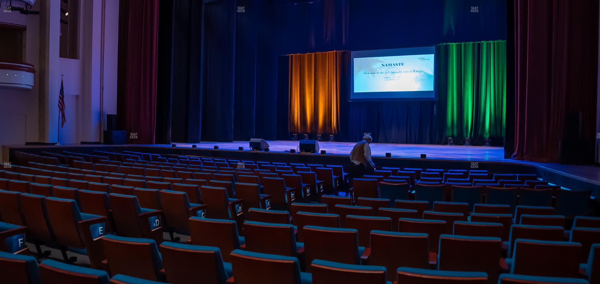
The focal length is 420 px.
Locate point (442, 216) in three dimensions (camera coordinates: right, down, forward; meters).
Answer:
(1.33, 0.70, 3.88)

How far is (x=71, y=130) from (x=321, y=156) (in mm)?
11020

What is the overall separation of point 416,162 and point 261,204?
588 centimetres

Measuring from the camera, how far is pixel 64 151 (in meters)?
12.9

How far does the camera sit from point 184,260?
245 centimetres

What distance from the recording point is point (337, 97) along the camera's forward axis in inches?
828

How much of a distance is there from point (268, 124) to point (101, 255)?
18304 millimetres

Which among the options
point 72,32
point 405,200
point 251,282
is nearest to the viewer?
point 251,282

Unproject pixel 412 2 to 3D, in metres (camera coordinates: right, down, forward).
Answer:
(4.80, -5.94, 17.72)

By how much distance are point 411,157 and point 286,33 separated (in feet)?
40.0

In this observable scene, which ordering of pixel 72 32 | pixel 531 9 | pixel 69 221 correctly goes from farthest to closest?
1. pixel 72 32
2. pixel 531 9
3. pixel 69 221

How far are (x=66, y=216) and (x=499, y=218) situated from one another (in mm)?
3930

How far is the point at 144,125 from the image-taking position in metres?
16.8

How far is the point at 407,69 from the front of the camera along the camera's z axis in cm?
1820

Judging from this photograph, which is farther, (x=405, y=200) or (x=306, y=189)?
(x=306, y=189)

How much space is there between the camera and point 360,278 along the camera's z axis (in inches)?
79.3

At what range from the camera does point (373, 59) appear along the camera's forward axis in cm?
1898

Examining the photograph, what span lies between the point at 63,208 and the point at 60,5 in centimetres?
1514

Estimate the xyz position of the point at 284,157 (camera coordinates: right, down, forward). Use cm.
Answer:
(-44, 44, 1163)

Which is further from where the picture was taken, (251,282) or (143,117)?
(143,117)

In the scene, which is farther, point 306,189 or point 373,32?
point 373,32

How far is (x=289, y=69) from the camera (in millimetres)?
22319

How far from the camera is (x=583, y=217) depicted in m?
3.77
